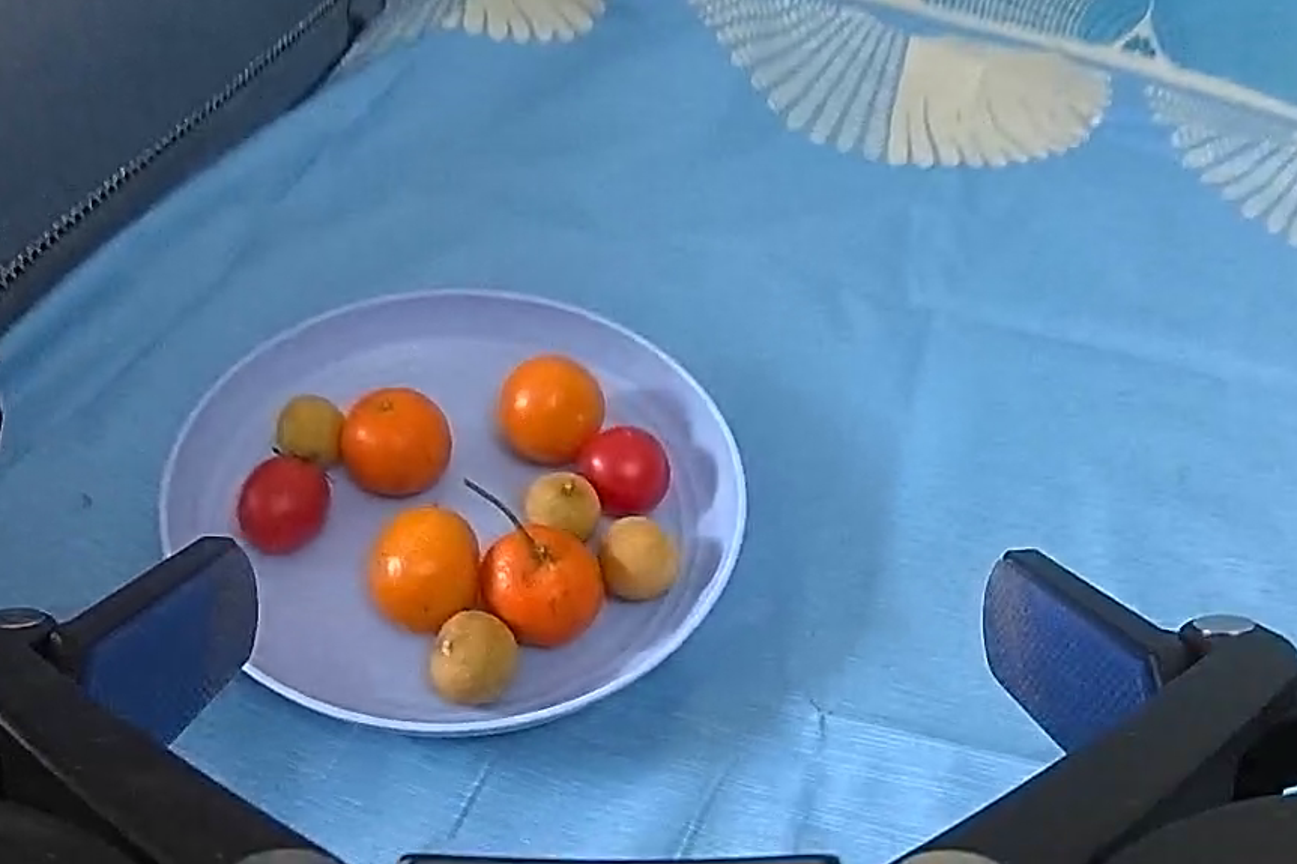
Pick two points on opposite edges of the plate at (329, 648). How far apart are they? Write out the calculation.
Physical size ≈ 19.6 cm
Opposite edges: (160, 512), (744, 512)
Size in the image = 744 − 160 = 584 px
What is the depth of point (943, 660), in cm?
34.1
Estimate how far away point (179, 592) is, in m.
0.11
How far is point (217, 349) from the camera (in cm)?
44.4
